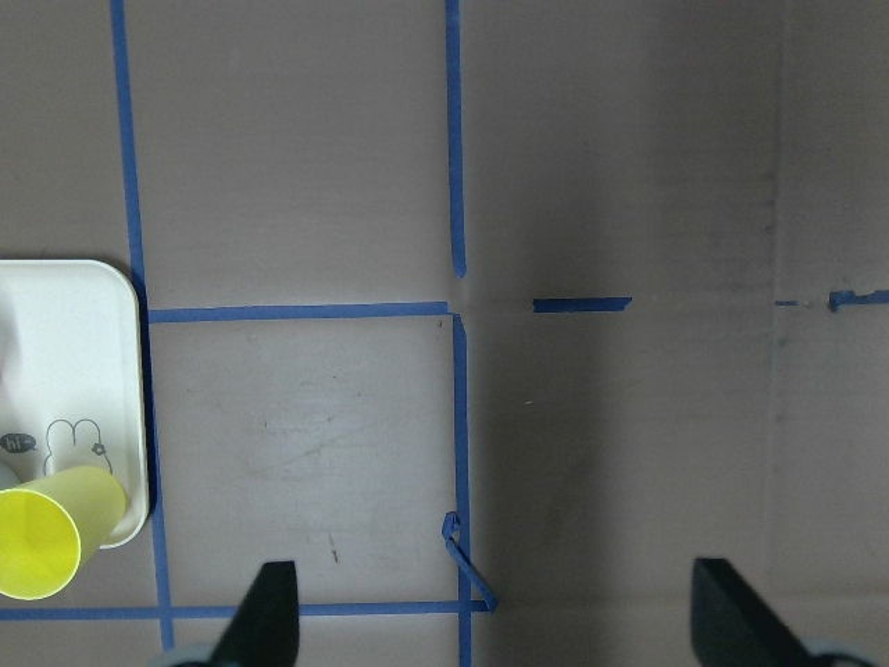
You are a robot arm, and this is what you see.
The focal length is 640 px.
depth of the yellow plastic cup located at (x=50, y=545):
18 in
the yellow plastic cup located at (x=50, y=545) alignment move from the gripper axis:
12 in to the left and 5 in down
